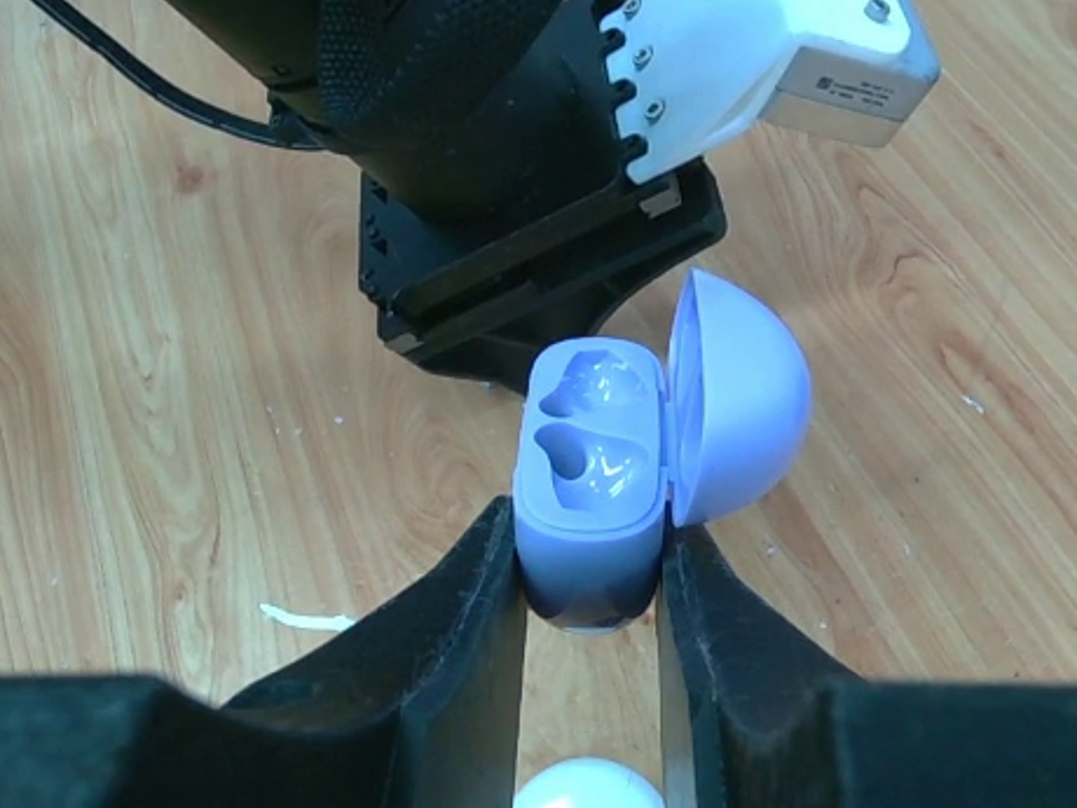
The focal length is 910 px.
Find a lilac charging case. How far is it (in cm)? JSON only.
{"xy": [628, 443], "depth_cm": 12.6}
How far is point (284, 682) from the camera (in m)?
0.077
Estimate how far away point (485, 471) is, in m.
0.317
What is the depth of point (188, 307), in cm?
35.0
